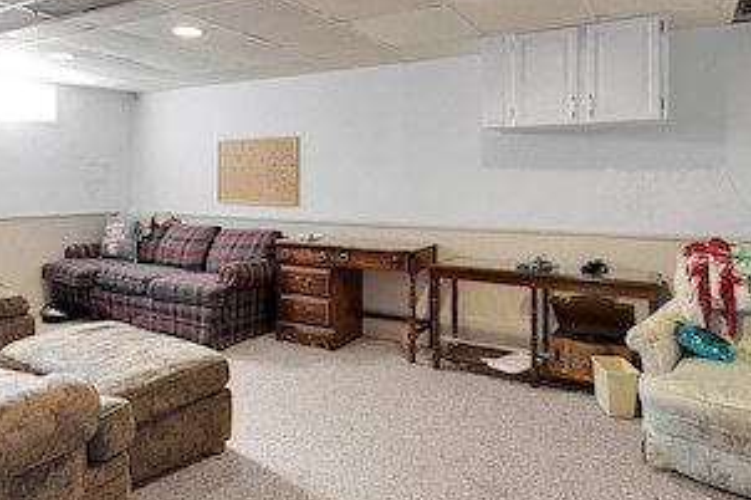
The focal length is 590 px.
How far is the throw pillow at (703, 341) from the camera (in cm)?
278.7
